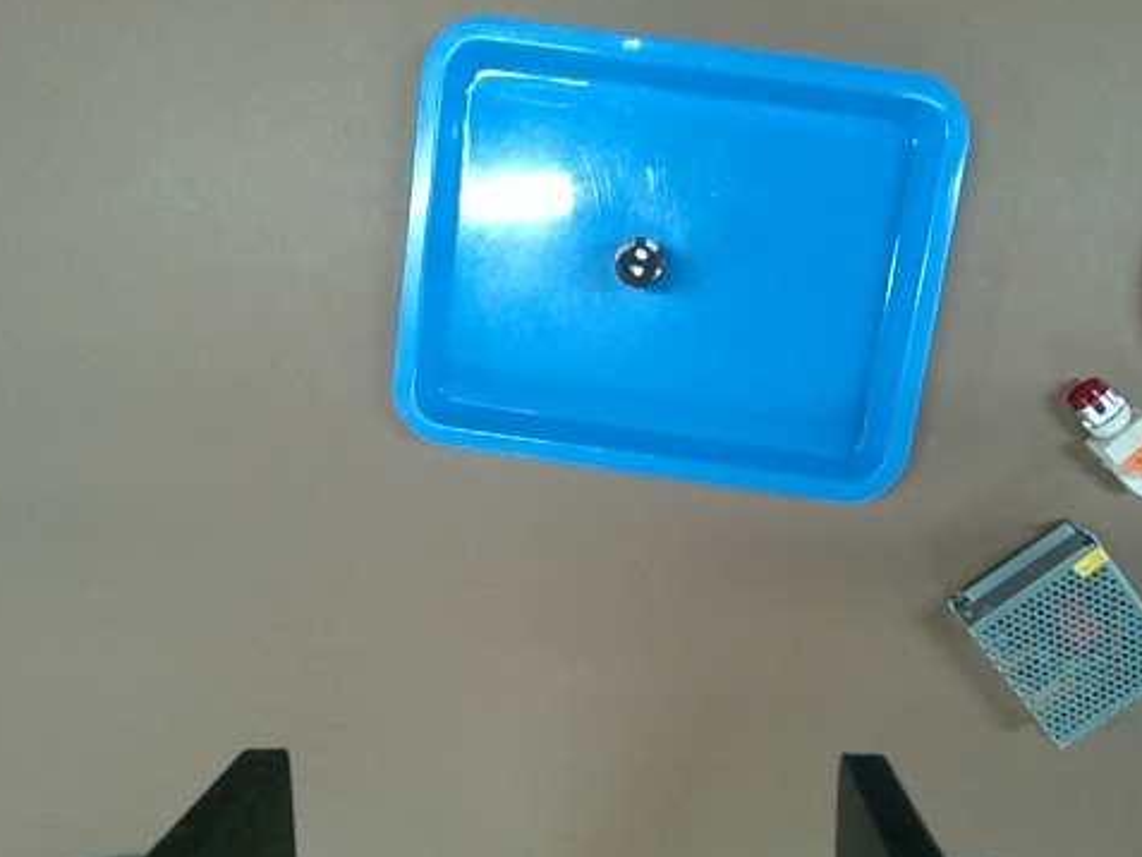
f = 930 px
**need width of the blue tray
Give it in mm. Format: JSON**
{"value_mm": 330}

